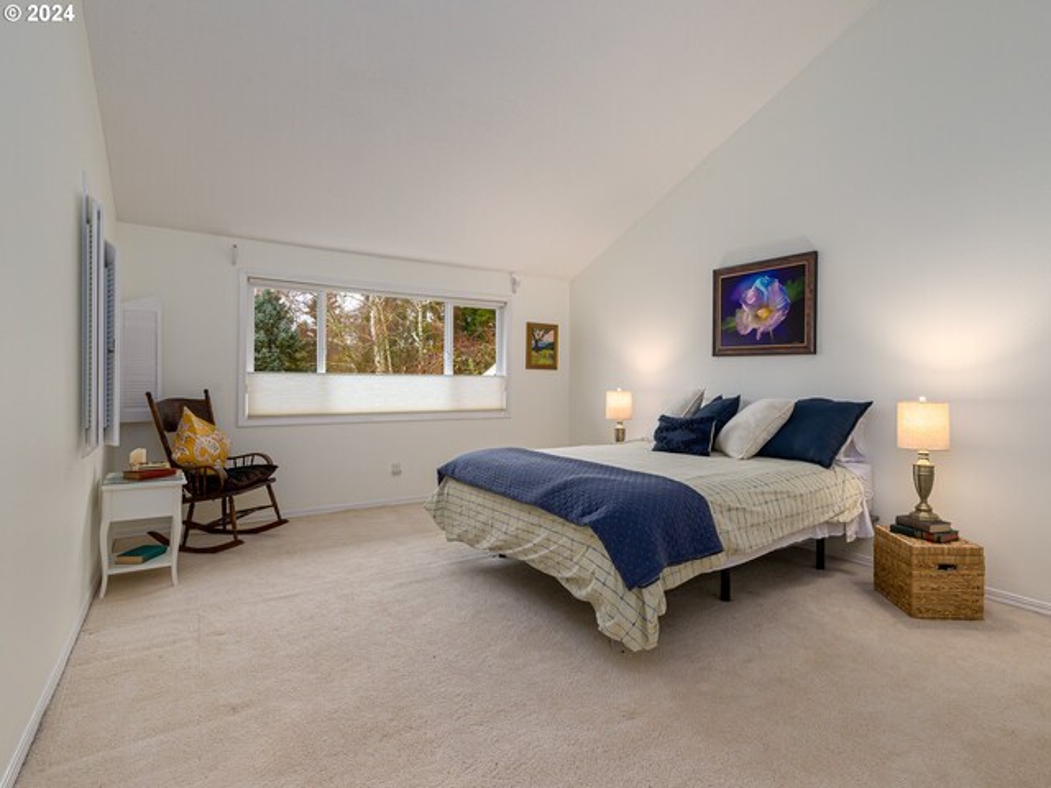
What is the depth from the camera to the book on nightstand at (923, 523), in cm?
271.9
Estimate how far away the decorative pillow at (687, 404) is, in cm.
419.9
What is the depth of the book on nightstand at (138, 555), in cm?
300.4
